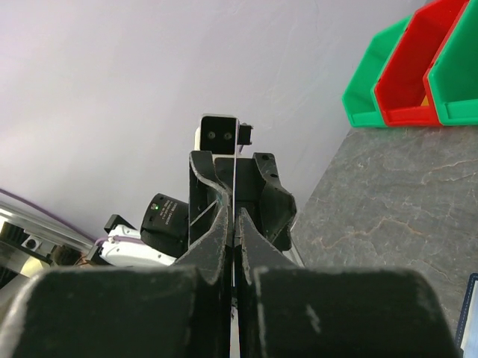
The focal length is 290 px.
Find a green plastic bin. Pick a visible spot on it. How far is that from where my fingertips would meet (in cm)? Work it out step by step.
Where the fingertips would meet: pixel (233, 214), depth ≈ 14.9 cm
Green plastic bin: pixel (359, 100), depth ≈ 58.8 cm
Ahead = object depth - fingertip depth = 58.8 - 14.9 = 43.9 cm
Right of the fingertips ≈ 24.8 cm
Down from the fingertips ≈ -17.9 cm
Distance = √(ahead² + right² + down²) = √(43.9² + 24.8² + (-17.9)²) = 53.5 cm
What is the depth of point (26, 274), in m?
0.746
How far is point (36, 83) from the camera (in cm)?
67.9
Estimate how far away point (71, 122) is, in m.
0.709
